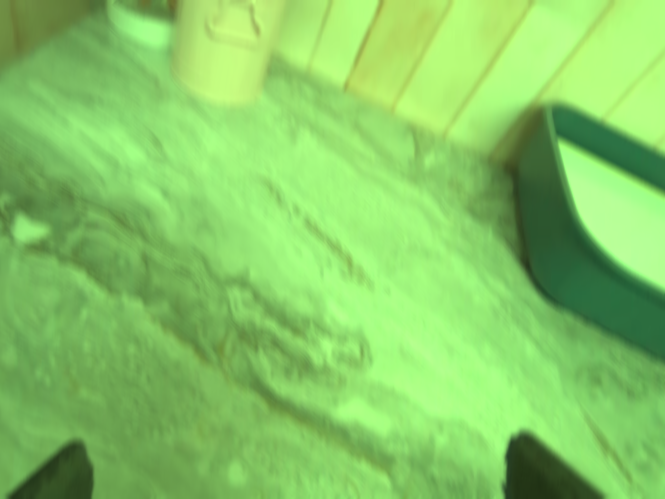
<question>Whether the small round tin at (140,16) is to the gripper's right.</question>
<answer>no</answer>
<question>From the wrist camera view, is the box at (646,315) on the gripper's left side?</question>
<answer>no</answer>
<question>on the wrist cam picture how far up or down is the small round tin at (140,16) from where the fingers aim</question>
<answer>up by 66 mm</answer>
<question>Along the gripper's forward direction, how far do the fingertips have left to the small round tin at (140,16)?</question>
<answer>367 mm</answer>
